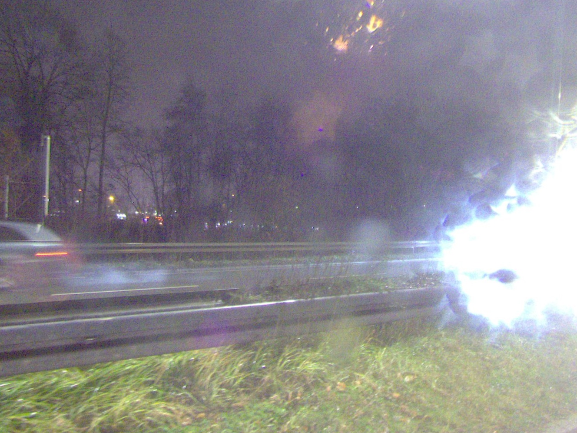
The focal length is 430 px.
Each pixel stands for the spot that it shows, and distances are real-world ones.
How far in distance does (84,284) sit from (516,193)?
34.2 meters

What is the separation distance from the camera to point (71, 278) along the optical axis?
943 centimetres

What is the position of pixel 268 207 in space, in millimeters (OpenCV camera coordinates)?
(-1089, -475, 23063)

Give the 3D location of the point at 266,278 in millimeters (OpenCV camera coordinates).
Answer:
(-215, 585, 4231)

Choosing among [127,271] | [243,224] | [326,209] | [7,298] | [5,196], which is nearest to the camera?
[7,298]

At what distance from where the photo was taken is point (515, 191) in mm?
38779

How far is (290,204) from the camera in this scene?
69.7ft

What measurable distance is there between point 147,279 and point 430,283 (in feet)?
25.2

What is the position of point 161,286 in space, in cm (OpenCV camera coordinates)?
(-274, 145, 915)

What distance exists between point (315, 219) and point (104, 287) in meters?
15.1

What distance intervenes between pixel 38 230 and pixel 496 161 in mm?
40212

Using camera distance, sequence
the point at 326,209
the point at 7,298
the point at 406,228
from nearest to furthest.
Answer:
1. the point at 7,298
2. the point at 326,209
3. the point at 406,228

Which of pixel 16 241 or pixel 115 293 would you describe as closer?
pixel 115 293

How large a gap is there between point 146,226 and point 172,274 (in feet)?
19.9

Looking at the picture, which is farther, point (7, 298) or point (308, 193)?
point (308, 193)

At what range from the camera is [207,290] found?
8416 mm

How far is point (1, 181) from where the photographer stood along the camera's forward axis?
39.7 ft

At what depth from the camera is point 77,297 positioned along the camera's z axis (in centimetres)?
936

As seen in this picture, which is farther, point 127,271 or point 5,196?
point 5,196

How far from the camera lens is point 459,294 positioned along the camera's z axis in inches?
193

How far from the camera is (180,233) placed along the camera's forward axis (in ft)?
57.7

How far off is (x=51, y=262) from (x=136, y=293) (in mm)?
2375

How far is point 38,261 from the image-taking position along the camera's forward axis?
29.3ft
